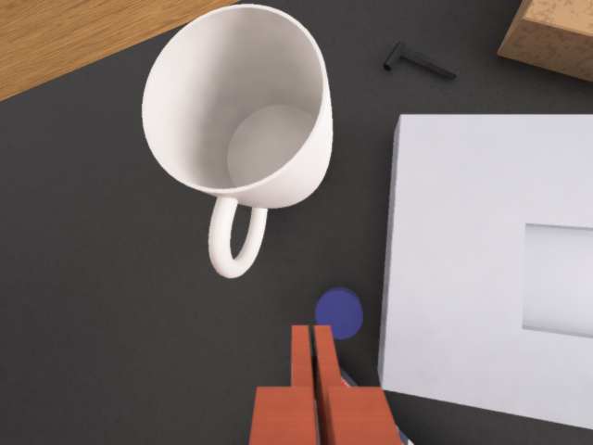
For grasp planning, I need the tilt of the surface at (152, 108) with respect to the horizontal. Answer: 90 deg
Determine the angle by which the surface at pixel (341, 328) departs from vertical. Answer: 90 deg
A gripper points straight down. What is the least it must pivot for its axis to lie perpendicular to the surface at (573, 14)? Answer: 0 deg
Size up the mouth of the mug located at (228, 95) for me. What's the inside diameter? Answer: 3 inches
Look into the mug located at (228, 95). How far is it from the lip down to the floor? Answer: 3 inches
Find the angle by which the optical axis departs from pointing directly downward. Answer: 13 deg
